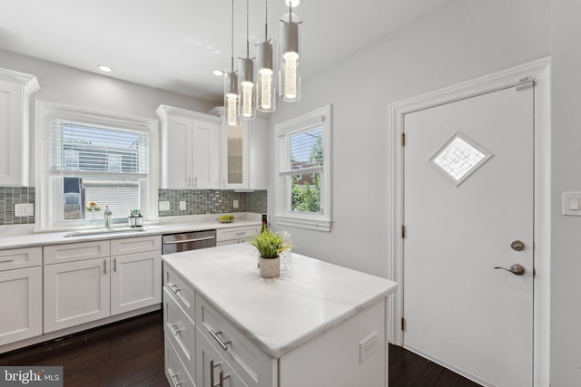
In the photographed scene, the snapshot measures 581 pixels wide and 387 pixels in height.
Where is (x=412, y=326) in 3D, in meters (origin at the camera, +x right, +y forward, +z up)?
(1.03, 2.08, -1.12)

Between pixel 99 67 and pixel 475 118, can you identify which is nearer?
pixel 475 118

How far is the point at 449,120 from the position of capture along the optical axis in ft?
6.10

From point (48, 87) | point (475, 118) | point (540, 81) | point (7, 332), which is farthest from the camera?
point (48, 87)

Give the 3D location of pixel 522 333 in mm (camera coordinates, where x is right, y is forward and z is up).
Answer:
(1441, 1537, -874)

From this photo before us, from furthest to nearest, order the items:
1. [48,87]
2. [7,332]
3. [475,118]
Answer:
1. [48,87]
2. [7,332]
3. [475,118]

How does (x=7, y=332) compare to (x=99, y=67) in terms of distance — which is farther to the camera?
(x=99, y=67)

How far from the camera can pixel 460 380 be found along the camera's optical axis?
1769 millimetres

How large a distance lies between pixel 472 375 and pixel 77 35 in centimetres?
426

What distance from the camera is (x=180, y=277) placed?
4.68 feet

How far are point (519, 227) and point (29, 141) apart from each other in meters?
4.32

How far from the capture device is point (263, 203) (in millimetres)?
3912

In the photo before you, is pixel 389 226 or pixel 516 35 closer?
pixel 516 35

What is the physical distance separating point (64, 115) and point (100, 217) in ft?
3.96

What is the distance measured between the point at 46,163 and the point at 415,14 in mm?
3860

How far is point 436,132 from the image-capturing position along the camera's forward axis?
1932 millimetres

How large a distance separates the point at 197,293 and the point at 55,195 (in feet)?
8.74

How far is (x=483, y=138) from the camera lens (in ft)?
5.55

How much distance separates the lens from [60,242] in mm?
2236

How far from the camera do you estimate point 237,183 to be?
12.0ft

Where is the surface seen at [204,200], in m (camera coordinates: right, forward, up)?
(-1.32, 3.81, -0.11)

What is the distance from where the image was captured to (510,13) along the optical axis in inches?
61.6

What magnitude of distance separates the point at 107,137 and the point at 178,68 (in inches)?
48.4
